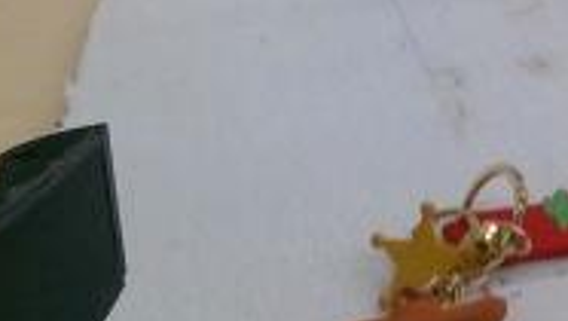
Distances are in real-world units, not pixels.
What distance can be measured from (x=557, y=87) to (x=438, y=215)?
8.4 centimetres

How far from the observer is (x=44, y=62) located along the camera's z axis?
309 millimetres

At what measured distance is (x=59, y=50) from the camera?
315mm

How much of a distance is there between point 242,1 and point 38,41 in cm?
9.8

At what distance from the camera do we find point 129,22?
303 mm

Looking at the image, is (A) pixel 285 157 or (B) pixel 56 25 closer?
(A) pixel 285 157

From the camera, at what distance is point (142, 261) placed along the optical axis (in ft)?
0.665

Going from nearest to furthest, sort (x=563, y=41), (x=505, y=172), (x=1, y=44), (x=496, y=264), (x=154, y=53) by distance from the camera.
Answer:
(x=496, y=264) < (x=505, y=172) < (x=563, y=41) < (x=154, y=53) < (x=1, y=44)

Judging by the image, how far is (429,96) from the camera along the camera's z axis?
0.241m

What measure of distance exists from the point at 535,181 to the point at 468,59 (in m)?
0.069

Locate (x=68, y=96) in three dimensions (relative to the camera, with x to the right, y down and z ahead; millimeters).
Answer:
(-82, -25, 268)

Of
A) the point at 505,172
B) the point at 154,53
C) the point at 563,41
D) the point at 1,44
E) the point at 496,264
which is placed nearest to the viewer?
the point at 496,264

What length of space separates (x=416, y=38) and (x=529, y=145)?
7.6cm

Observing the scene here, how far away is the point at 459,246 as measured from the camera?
0.172m

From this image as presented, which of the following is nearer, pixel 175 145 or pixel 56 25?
pixel 175 145

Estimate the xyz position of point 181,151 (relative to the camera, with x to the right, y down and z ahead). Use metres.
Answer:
(-0.034, -0.004, 0.236)

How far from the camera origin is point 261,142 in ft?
0.767

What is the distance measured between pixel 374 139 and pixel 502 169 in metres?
0.053

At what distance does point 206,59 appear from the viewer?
10.81 inches

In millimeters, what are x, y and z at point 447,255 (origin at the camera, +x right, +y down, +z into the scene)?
(43, 24, 170)

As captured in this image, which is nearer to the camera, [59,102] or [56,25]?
[59,102]

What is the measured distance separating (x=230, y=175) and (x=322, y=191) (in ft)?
0.105

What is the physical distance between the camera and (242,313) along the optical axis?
7.26 inches
